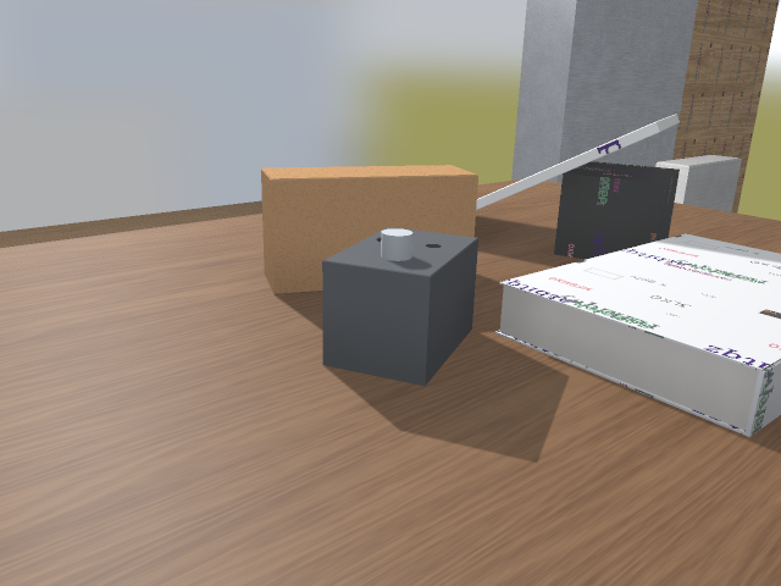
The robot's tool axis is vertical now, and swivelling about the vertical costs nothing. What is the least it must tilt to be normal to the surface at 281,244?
90 deg
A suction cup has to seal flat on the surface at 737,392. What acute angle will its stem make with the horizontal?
0 deg
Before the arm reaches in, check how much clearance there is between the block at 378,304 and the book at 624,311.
13 mm
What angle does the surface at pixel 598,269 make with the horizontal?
0 deg
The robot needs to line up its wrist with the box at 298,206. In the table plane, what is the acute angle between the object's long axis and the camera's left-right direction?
18 deg
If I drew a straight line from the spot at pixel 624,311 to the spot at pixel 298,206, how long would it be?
197 mm
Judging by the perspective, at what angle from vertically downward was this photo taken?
71 deg
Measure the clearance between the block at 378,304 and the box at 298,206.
49 mm
